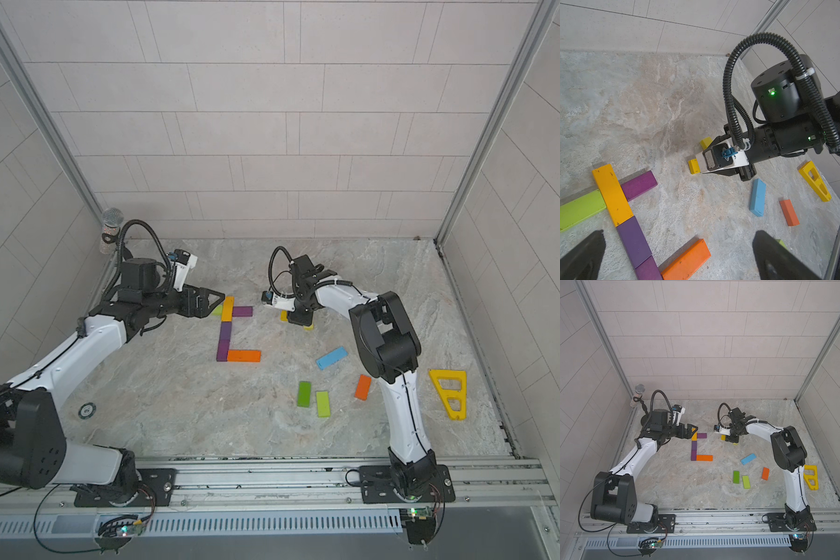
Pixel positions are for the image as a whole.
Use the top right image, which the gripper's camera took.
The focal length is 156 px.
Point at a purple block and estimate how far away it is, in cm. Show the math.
Position in the image: (639, 184)
Opposite edges: (624, 193), (655, 178)
Size in the image = sqrt((655 - 624)^2 + (193 - 178)^2) = 34 px
Physical size: about 5.6 cm
Distance from the camera = focal length * physical size / size in the image = 156 * 5.6 / 34 = 25.7 cm
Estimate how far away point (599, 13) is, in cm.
33.1
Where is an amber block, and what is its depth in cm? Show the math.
Position in the image: (612, 194)
Opposite edges: (600, 167), (624, 221)
Size in the image = sqrt((624 - 600)^2 + (221 - 167)^2) = 59 px
Physical size: about 8.7 cm
Distance from the camera = focal length * physical size / size in the image = 156 * 8.7 / 59 = 23.0 cm
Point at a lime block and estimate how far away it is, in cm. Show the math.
Position in the image: (579, 209)
Opposite edges: (574, 200), (583, 220)
Size in the image = sqrt((583 - 574)^2 + (220 - 200)^2) = 22 px
Physical size: about 3.0 cm
Distance from the camera = focal length * physical size / size in the image = 156 * 3.0 / 22 = 21.3 cm
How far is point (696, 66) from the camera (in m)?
0.518
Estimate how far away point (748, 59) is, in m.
0.709
